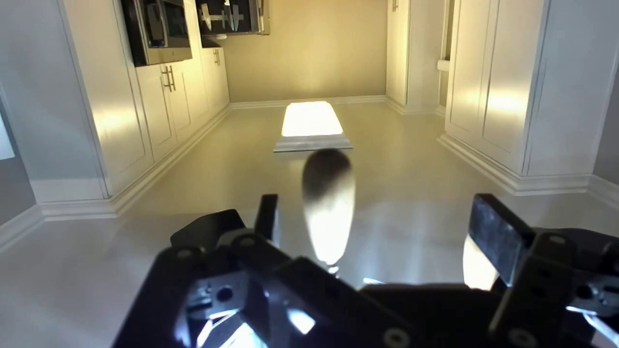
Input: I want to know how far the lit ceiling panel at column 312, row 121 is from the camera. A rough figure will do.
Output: 10ft
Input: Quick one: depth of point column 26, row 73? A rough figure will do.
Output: 5ft
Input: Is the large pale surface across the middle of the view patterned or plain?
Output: It looks plain and smooth, with no printed pattern.
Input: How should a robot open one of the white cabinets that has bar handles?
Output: It should grip the bar handle firmly and pull the door open slowly.
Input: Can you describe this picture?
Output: A dark gripper is at the bottom of an upside-down-looking view of a room with white cabinets, a plain pale ceiling and a glowing light panel.
